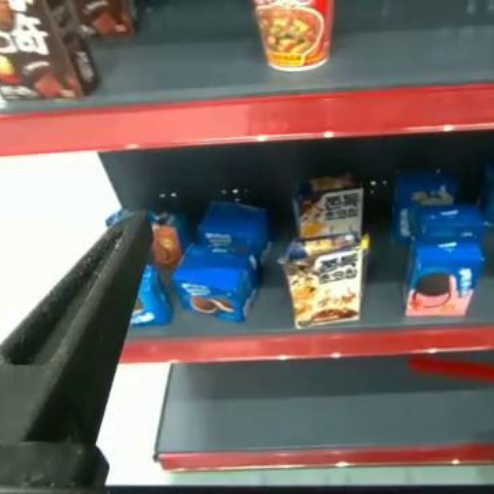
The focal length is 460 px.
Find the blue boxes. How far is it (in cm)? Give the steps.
Position in the image: (222, 269)
Edge pixels: (173, 273), (255, 290)
Size in the image = √((255 − 173)² + (290 − 273)²) = 84 px
True size ≈ 13.2 cm
Distance = focal length × true size ÷ size in the image = 460 × 13.2 ÷ 84 = 72.3 cm
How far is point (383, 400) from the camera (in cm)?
104.1
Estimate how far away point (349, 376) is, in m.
1.086
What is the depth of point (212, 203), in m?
0.814
